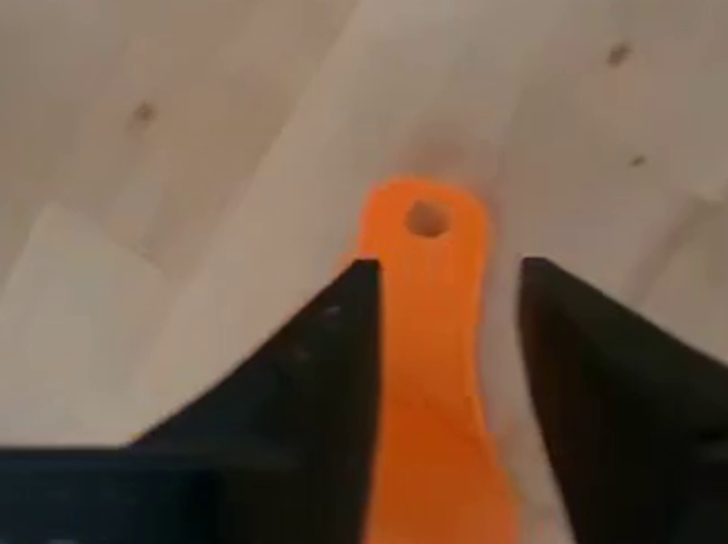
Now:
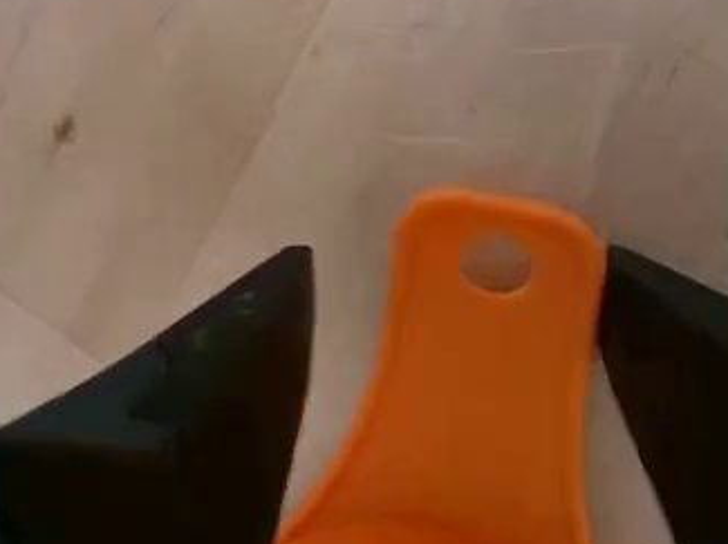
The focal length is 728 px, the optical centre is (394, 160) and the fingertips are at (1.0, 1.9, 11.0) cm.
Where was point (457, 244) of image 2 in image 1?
[404, 209]
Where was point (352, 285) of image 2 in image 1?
[335, 225]
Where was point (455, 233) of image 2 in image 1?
[403, 202]
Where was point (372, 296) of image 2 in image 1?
[348, 236]
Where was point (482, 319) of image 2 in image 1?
[417, 255]
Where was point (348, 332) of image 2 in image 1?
[327, 257]
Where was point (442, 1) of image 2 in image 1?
[407, 50]
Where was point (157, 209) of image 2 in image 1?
[207, 170]
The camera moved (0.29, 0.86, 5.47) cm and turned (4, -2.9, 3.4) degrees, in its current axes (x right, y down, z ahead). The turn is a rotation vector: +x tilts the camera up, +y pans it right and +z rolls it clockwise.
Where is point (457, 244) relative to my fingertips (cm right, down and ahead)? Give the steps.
In image 1: (404, 209)
Lens distortion: small, but there's too little parallax to triangulate reliably
Depth by eye ≈ 9.5 cm
Right of the camera = (x − centre x) × depth / focal length = (457 − 394) × 9.5 / 728 = 0.8 cm
Down from the camera = (y − centre y) × depth / focal length = (244 − 160) × 9.5 / 728 = 1.1 cm
Offset = (right, down, depth) − fingertips = (0.8, 1.1, 9.5) − (1.0, 1.9, 11.0) = (-0.2, -0.8, -1.5) cm
Between the fingers? maybe
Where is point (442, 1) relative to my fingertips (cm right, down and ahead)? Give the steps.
In image 1: (407, 50)
Lens distortion: small
Corrected for the turn = (407, 50) rotated by (-4, 2.9, -3.4) degrees = (439, 100)
Shift in y = 100 − 1 = 99 px
Pixels from centre = 100 − 160 = -60 px
Depth = (focal length × move down − pixels from centre × move ahead) / shift = (728 × 0.86 − (-60) × 5.47) / 99 = (626.08 − (-328.2)) / 99 = 954.28 / 99 = 9.6 cm
Right of the camera = (x − centre x) × depth / focal length = (442 − 394) × 9.6 / 728 = 0.6 cm
Down from the camera = (y − centre y) × depth / focal length = (1 − 160) × 9.6 / 728 = -2.1 cm
Offset = (right, down, depth) − fingertips = (0.6, -2.1, 9.6) − (1.0, 1.9, 11.0) = (-0.4, -4.0, -1.4) cm
Between the fingers? no
